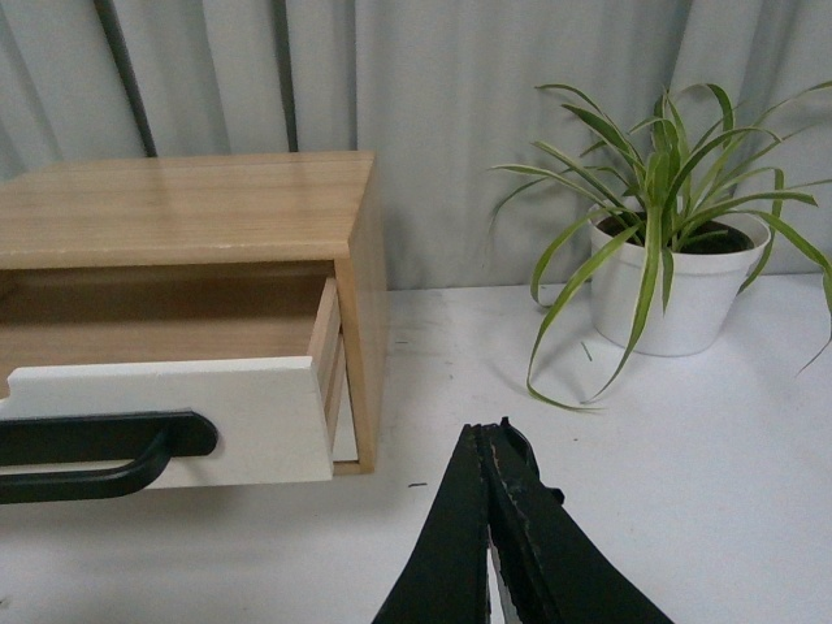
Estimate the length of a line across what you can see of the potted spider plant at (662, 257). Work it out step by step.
Actual size ≈ 30.2 cm
Edge pixels: (662, 93), (663, 353)
Size in the image = √((663 - 662)² + (353 - 93)²) = 260 px
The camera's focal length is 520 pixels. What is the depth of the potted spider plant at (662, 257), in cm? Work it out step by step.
Distance = focal length × actual size / size in the image = 520 × 30.2 / 260 = 60.4 cm
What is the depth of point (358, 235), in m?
0.385
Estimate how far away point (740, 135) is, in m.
0.557
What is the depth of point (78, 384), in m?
0.243
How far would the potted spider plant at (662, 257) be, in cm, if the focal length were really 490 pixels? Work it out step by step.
Distance = focal length × actual size / size in the image = 490 × 30.2 / 260 = 56.9 cm
